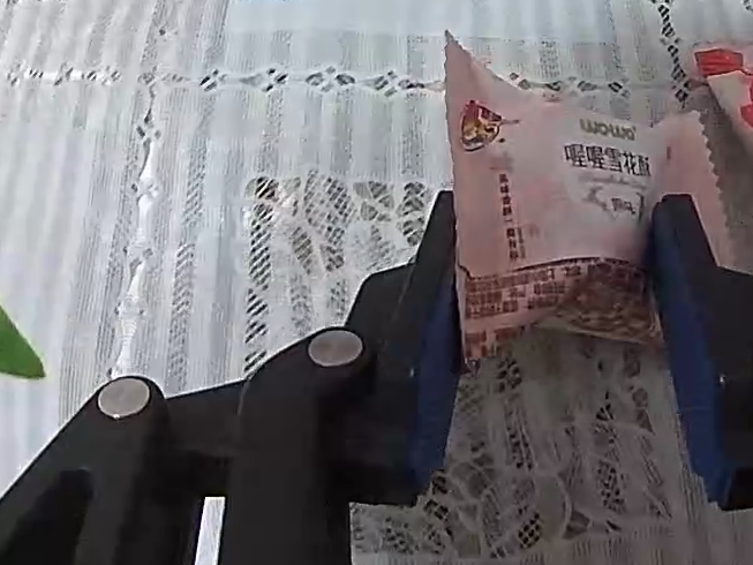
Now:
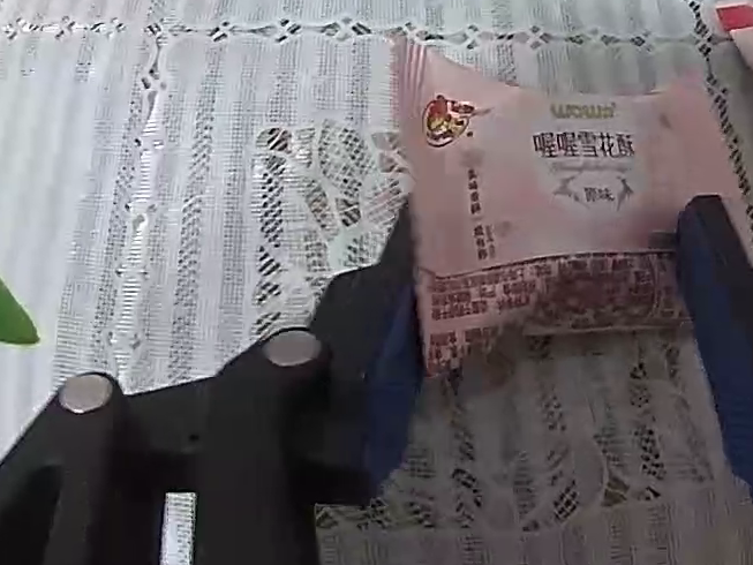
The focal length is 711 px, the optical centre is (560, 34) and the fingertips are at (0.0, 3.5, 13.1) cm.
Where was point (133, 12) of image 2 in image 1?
[127, 59]
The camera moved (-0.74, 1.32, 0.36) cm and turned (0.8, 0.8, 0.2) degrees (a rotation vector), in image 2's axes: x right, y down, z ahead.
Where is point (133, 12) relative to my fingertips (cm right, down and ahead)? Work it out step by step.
Match in image 1: (127, 59)
Lens distortion: too large to triangulate
Depth by eye ≈ 13.9 cm
Right of the camera ≈ -9.6 cm
Down from the camera ≈ -0.5 cm
Offset = (right, down, depth) - fingertips = (-9.6, -0.5, 13.9) - (0.0, 3.5, 13.1) = (-9.6, -4.0, 0.8) cm
Is that point where the fingertips would close? no
